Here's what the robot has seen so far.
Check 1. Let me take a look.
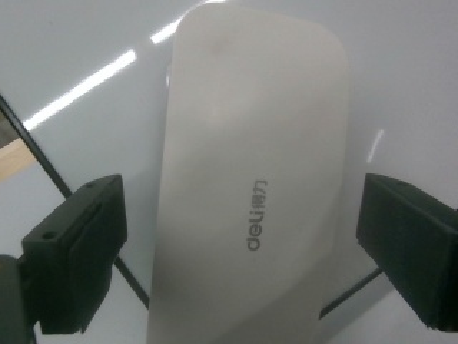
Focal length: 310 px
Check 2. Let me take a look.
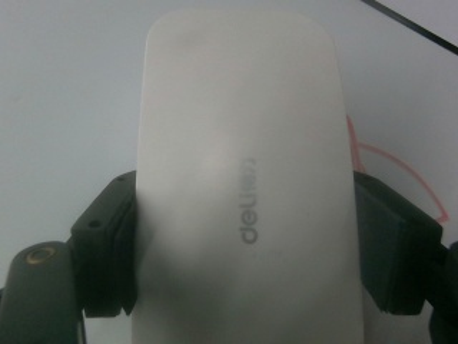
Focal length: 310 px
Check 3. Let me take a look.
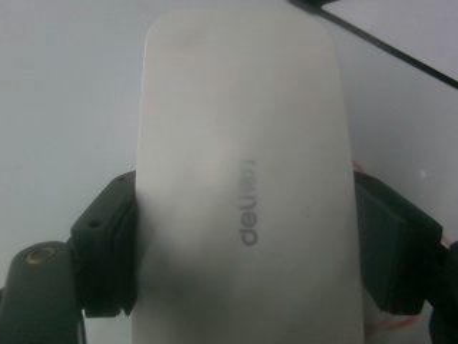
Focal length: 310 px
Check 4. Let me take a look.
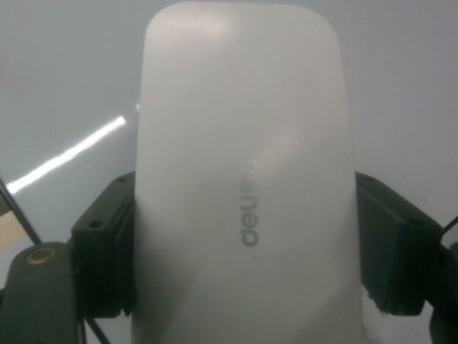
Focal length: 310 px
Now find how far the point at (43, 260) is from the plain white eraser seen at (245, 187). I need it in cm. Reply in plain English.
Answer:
About 5.0 cm apart.
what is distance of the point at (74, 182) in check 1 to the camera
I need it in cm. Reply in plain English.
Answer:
I'd say 11.2 cm.
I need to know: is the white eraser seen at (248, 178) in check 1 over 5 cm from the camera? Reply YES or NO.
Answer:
YES
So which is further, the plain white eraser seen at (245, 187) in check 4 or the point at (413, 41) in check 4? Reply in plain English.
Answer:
The point at (413, 41) in check 4 is more distant.
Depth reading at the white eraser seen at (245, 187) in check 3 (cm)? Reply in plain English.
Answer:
Depth: 8.4 cm.
